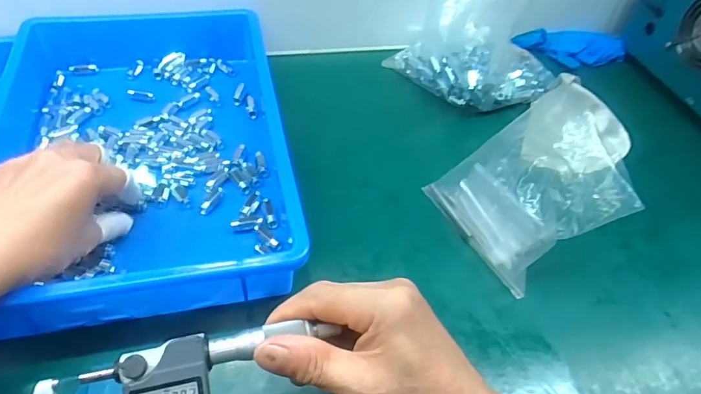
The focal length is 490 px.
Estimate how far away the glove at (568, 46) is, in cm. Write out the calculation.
Endpoints: (512, 43), (625, 48)
Physical size ~ 15.2 cm
Apparent size = sqrt((625 - 512)**2 + (48 - 43)**2) = 113 px
Distance = focal length * physical size / apparent size = 490 * 15.2 / 113 = 65.9 cm
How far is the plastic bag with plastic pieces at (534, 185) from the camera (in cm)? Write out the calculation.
Endpoints: (471, 247), (620, 122)
Physical size ~ 16.5 cm
Apparent size = sqrt((620 - 471)**2 + (247 - 122)**2) = 194 px
Distance = focal length * physical size / apparent size = 490 * 16.5 / 194 = 41.7 cm
